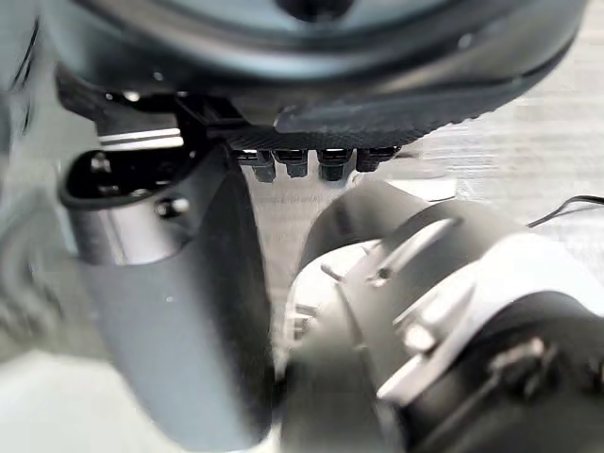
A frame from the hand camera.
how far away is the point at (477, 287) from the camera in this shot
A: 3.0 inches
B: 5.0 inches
A

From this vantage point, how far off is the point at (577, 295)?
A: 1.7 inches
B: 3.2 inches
B

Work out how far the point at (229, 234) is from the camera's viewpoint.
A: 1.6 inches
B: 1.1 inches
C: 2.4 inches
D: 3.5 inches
C

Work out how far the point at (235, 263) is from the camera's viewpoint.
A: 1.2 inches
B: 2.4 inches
B

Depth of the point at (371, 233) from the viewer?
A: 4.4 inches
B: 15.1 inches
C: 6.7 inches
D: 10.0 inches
A

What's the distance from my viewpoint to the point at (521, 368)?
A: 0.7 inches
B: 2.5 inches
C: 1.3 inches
B

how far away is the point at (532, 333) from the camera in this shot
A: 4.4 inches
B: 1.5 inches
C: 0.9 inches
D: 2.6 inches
D

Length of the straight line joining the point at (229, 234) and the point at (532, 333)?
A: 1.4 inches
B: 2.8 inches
B

